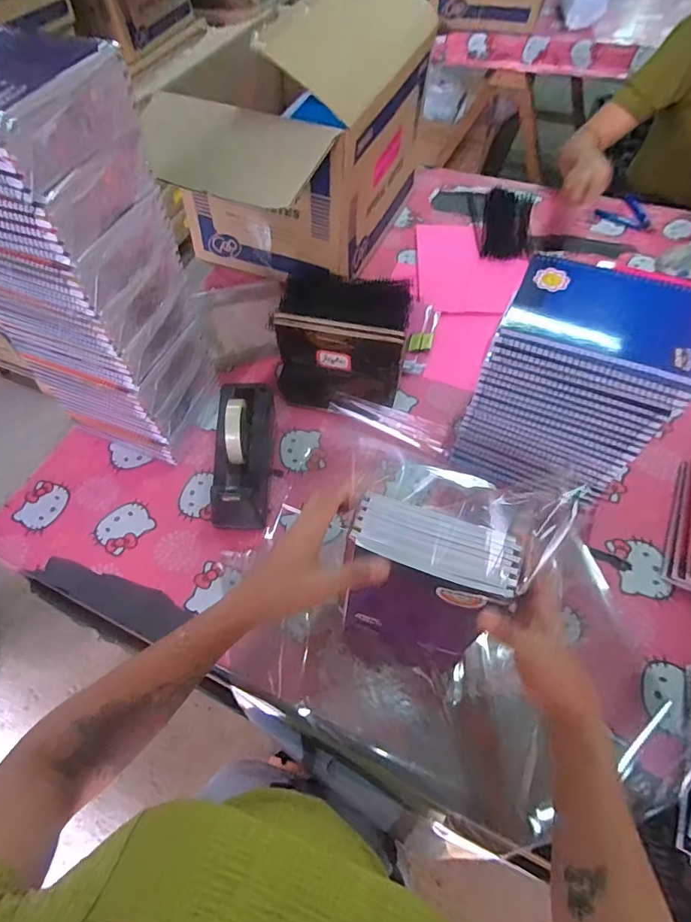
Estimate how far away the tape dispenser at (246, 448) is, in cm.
69.4
